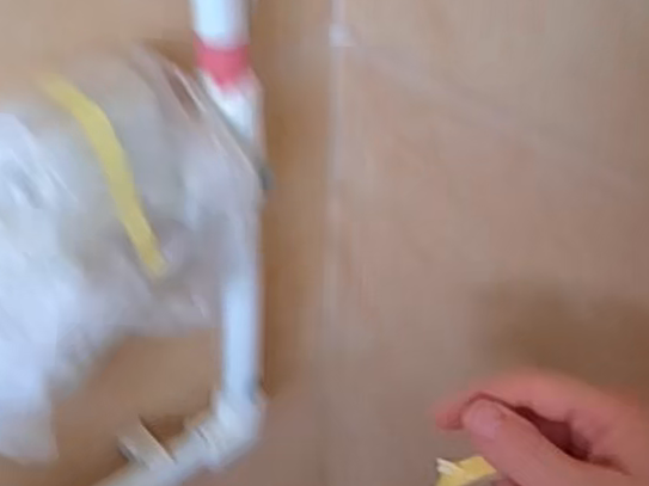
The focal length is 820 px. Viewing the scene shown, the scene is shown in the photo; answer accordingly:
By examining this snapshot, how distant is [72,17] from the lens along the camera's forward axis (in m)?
0.302

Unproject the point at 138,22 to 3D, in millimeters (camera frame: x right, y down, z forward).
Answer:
(-73, -87, 318)

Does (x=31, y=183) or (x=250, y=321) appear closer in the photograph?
(x=31, y=183)

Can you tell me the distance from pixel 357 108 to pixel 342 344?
0.190m

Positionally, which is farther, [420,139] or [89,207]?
[420,139]

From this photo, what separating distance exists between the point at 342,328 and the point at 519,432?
0.268 metres

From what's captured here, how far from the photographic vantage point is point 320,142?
18.89 inches

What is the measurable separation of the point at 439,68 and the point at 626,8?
97 mm

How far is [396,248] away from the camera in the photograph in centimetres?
46.8

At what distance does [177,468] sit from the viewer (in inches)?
17.80

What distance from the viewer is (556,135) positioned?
1.131 ft

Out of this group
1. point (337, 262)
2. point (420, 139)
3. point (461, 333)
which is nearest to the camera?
point (420, 139)

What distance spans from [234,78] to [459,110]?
0.112 m

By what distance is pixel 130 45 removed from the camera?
0.320 meters

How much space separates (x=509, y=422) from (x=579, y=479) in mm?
29

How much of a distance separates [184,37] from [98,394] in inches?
8.45

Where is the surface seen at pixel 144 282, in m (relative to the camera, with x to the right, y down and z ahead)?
(-0.069, 0.015, 0.309)

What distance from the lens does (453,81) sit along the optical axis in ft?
1.232

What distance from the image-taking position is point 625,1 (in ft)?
0.981

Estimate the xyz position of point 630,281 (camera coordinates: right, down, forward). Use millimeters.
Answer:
(129, 16, 354)

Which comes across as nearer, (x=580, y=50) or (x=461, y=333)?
(x=580, y=50)

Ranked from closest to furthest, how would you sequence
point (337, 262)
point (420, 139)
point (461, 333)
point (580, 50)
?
1. point (580, 50)
2. point (420, 139)
3. point (461, 333)
4. point (337, 262)

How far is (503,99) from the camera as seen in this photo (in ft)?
1.172
